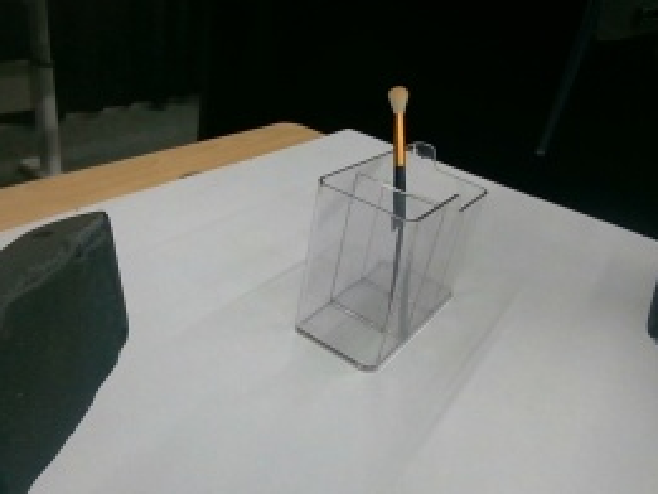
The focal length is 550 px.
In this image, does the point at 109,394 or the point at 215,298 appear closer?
the point at 109,394

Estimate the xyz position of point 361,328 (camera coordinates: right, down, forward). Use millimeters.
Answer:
(19, 48, 317)

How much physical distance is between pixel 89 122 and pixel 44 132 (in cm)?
73.0

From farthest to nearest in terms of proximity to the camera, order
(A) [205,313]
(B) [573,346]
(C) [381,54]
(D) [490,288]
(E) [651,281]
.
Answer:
1. (C) [381,54]
2. (E) [651,281]
3. (D) [490,288]
4. (B) [573,346]
5. (A) [205,313]

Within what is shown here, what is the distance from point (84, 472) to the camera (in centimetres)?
23.7

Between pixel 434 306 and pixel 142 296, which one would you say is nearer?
pixel 142 296

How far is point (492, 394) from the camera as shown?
12.69 inches

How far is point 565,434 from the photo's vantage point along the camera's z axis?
0.30 m

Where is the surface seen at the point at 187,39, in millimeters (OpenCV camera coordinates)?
(-680, -1006, 2676)

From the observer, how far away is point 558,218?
1.943ft

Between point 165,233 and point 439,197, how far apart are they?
209 mm

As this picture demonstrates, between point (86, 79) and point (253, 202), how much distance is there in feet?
7.23

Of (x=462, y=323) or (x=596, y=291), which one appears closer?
(x=462, y=323)

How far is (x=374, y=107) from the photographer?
121.4 cm

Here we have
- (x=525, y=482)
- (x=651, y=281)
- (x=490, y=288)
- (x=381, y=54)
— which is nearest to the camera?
(x=525, y=482)

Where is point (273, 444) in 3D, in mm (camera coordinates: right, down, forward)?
(-27, 96, 266)

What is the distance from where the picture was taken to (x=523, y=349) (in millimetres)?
368

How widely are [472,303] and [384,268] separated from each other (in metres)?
0.14

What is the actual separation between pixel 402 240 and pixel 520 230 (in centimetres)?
30.4

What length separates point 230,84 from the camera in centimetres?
156.9

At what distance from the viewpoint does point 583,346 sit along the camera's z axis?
382 mm

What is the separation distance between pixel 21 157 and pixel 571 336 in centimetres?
204.8

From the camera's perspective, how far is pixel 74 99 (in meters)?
2.35
